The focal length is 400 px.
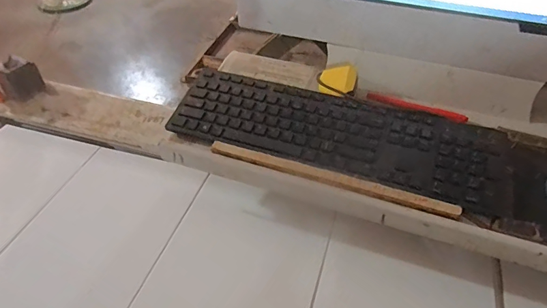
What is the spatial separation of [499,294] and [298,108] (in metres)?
0.34

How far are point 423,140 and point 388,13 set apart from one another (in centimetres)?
18.6

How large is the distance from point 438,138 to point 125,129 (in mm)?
501

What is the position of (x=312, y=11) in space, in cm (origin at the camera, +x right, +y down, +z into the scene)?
(5.8, -21.3, 60.2)

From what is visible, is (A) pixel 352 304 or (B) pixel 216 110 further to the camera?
(B) pixel 216 110

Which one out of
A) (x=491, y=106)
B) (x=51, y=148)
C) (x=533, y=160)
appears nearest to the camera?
(x=533, y=160)

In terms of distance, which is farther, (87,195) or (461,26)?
(87,195)

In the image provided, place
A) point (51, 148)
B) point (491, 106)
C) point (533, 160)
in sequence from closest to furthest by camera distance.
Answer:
1. point (533, 160)
2. point (491, 106)
3. point (51, 148)

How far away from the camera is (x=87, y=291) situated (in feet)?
1.61

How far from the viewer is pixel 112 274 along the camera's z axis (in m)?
0.51

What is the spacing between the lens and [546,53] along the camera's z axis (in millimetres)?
519

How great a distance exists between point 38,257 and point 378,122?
0.48 metres

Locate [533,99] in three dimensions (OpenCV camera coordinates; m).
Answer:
(0.355, -0.074, 0.553)

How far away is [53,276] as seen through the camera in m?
0.51

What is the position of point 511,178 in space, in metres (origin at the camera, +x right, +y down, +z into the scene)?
(0.290, 0.030, 0.494)

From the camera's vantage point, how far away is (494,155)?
1.655 ft

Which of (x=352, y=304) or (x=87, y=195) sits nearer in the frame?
(x=352, y=304)

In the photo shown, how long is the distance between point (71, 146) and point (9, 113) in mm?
157

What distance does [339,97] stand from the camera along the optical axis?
0.58 metres

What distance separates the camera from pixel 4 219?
59.1 cm

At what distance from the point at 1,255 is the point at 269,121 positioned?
1.295 ft

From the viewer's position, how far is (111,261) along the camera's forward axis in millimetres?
523

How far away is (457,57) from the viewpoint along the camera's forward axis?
0.56m
